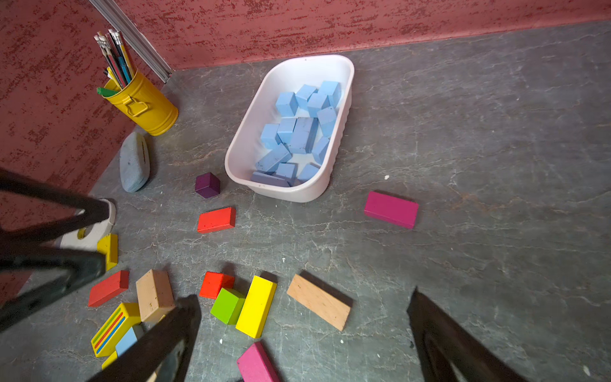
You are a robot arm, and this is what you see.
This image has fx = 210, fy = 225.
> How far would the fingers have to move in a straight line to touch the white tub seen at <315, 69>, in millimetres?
384
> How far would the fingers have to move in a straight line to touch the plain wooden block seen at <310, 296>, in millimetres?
173
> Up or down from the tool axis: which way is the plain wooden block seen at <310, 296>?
down
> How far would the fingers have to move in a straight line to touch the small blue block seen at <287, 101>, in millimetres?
362
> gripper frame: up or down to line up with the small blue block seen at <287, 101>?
up
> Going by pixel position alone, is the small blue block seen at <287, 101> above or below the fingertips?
above
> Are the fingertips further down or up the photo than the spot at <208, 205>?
down
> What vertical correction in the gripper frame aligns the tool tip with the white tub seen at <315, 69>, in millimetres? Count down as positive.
-92
